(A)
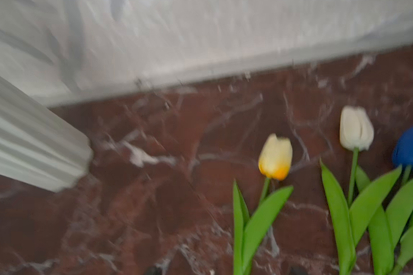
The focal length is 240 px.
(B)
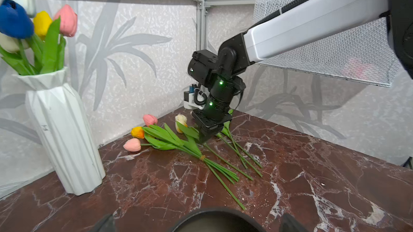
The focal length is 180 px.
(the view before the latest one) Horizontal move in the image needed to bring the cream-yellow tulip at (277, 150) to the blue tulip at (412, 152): right.
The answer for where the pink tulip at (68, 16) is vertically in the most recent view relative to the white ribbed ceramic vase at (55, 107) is up.
